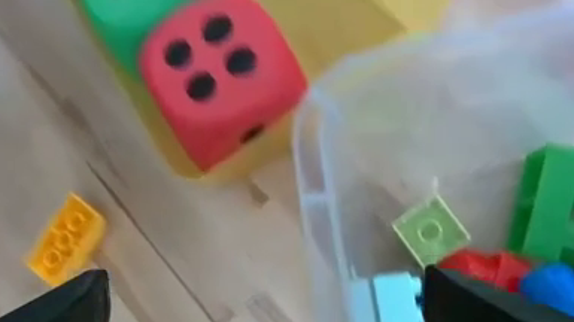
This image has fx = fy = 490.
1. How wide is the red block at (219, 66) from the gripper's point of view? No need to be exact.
3 inches
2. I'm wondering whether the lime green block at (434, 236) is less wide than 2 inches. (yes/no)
yes
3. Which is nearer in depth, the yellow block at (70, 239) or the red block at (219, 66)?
the red block
